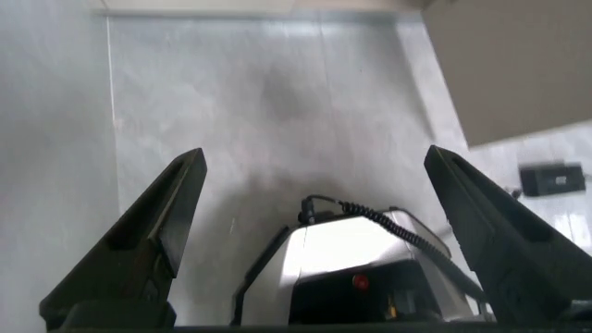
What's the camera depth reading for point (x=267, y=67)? Around 84.9 centimetres.
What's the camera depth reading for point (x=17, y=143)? Around 42.8 centimetres.
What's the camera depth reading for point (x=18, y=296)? Around 41.0 centimetres.
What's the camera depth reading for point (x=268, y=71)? Around 84.8 centimetres.
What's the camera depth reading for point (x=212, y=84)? Around 80.6 centimetres.
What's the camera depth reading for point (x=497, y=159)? Around 100.2 centimetres.
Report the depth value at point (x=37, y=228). Around 46.2 centimetres.
